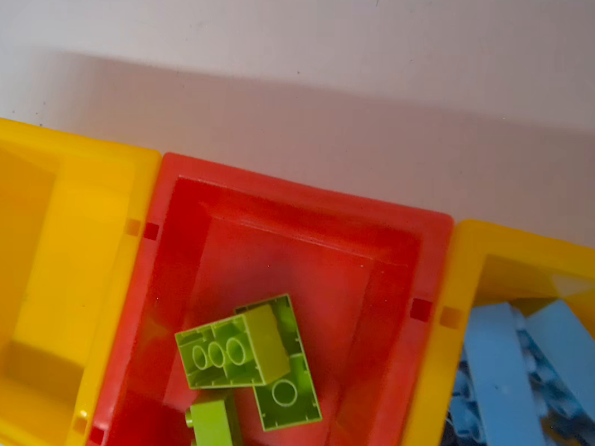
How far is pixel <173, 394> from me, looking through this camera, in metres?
0.216 m
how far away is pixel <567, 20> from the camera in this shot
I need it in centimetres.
26.1 cm
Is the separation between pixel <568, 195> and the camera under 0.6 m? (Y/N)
Y
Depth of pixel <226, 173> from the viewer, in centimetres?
16.2 cm
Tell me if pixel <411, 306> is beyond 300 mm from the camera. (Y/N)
N
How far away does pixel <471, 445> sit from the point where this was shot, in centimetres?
19.0 cm
